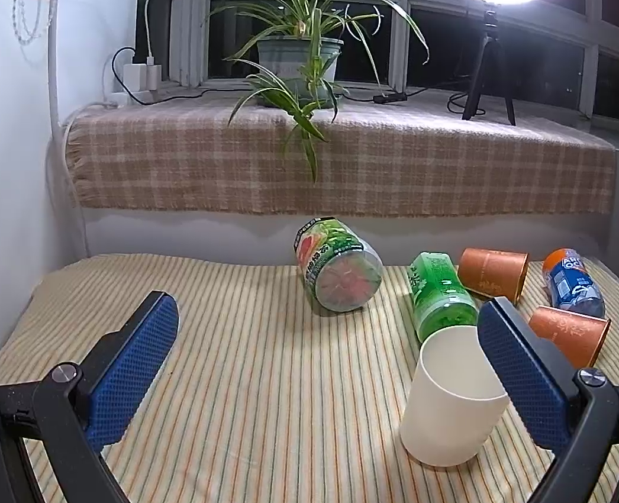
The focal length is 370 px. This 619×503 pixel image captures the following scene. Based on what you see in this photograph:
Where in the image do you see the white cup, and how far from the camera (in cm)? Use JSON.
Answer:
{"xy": [454, 397], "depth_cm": 19.6}

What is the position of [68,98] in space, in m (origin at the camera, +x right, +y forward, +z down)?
(-0.393, 0.453, -0.226)

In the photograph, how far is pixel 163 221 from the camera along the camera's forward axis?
1.694 ft

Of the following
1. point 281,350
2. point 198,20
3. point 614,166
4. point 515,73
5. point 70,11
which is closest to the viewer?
point 281,350

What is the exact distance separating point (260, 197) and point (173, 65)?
832 millimetres

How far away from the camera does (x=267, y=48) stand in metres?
0.52

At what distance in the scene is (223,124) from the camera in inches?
17.80

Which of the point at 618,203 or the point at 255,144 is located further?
the point at 618,203

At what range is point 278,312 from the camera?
417 mm

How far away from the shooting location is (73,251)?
53.2 cm

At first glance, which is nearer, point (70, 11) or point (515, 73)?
point (70, 11)

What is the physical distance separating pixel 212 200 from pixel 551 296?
0.48 m

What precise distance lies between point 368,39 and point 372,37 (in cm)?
1.7

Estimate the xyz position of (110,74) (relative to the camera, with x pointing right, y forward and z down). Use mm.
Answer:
(-393, 571, -326)

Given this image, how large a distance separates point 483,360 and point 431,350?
0.152 ft

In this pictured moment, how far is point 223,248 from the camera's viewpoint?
1.768ft

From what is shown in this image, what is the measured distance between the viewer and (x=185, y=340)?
362 millimetres

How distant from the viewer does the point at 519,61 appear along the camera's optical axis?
3.636ft
